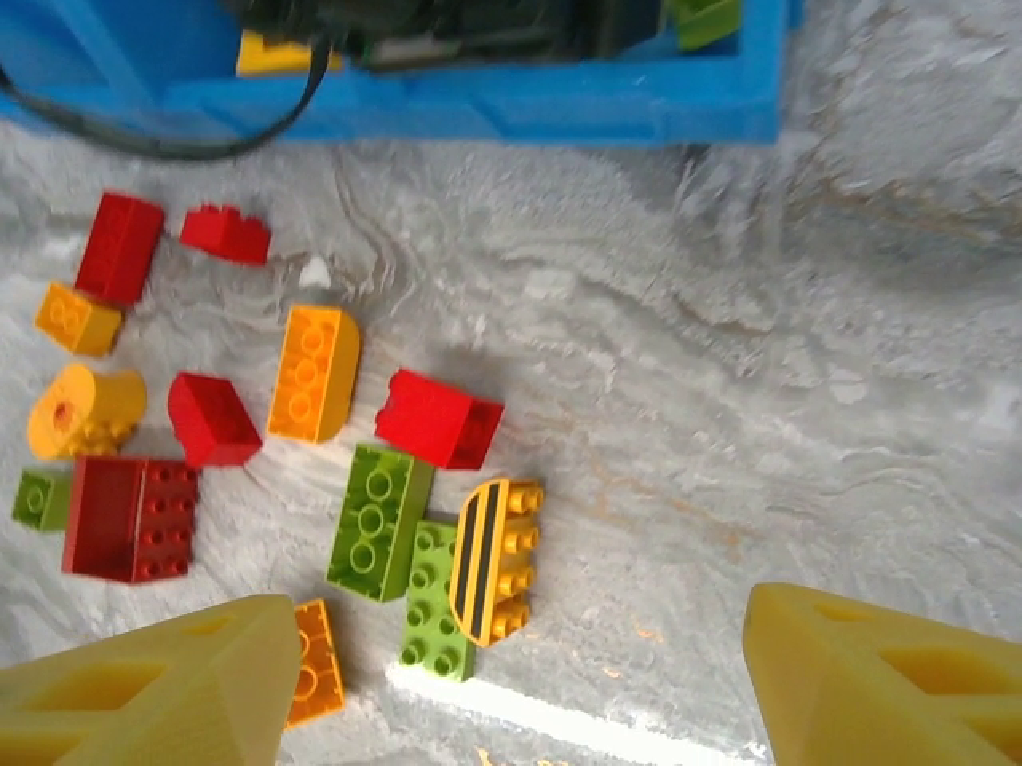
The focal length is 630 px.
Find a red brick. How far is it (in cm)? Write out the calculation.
Location: (439, 418)
Endpoints: (385, 405), (490, 443)
Size in pixels = sqrt((490 - 385)**2 + (443 - 405)**2) = 112 px
Real size ~ 4.8 cm
Distance from the camera = focal length * real size / size in pixels = 630 * 4.8 / 112 = 27.0 cm
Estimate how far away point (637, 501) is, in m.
0.248
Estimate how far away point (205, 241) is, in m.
0.321
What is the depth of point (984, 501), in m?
0.204
